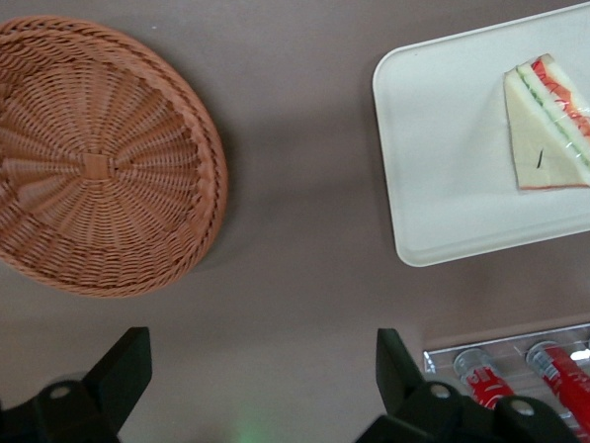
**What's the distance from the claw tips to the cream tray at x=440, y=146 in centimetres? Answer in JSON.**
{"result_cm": 35.3}

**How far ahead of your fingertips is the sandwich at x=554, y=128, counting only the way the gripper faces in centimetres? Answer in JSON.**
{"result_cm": 22.7}

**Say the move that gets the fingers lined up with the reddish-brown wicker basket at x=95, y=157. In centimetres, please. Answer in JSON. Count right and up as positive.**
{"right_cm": -20.5, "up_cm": 6.7}

